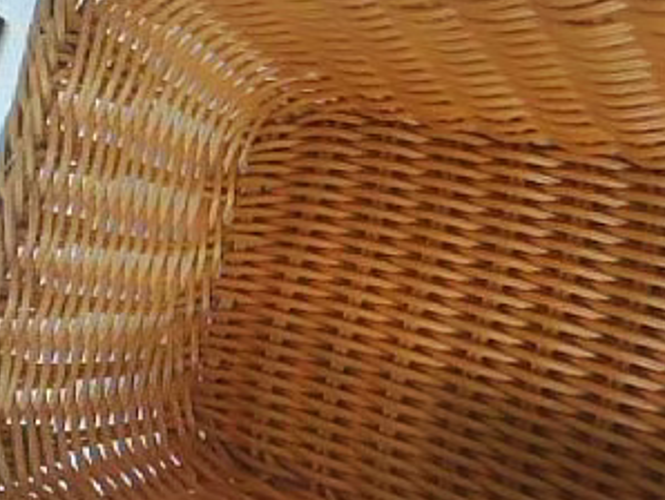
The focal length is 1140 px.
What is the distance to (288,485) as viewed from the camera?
13.92 inches

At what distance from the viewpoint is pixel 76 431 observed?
352mm

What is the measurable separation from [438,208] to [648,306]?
2.80 inches

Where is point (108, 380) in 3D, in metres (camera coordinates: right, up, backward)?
(-0.071, -0.041, -0.362)

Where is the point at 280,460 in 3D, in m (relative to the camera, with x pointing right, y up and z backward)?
(-0.016, -0.066, -0.358)

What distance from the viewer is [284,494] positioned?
0.35 metres

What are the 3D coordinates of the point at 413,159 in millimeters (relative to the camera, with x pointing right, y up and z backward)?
(25, 28, -352)

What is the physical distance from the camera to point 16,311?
1.108 ft

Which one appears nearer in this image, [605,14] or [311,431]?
[605,14]

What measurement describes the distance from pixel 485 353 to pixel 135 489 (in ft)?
0.37

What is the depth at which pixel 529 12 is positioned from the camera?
0.27m

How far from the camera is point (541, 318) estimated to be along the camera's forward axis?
0.32 m

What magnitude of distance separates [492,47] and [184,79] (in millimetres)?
109

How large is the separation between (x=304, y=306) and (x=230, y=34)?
0.290 feet

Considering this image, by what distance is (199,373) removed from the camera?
1.249 ft

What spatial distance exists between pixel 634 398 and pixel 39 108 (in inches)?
7.36

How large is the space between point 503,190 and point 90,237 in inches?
4.96

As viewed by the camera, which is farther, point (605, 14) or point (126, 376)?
point (126, 376)

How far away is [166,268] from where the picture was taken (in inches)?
14.66

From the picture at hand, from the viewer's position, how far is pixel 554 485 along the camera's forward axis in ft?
1.02

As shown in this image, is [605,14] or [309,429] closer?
[605,14]
